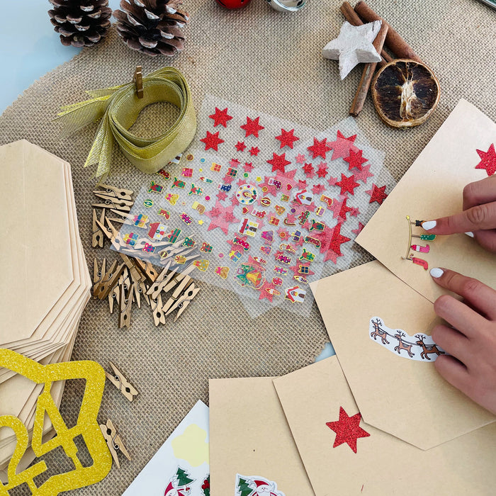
Check: the wooden clothespin at (113,441) nearer than 88 centimetres to camera?
Answer:
Yes
If I'm looking through this camera, how far away is the dried orange slice at (405,93)? Round it. Spell it out.
Answer:
Forty-eight centimetres
More than 80 centimetres between the camera and the kraft paper envelope at (389,368)?
Answer:
No
Judging from the image, how far is the gold ribbon at (126,115) from the dried orange slice at (405,93)? Round it. Spell it out.
Answer:
Twenty-one centimetres
Work out how far the cinnamon stick at (368,74) is from the camera's viewpoint. Round it. Spell it out.
Answer:
Forty-eight centimetres
Is the gold ribbon at (126,115) at less than 33 centimetres from the camera?
Answer:
No
Say the depth of the surface at (481,15). Round it. Spell it out.
Answer:
Fifty centimetres
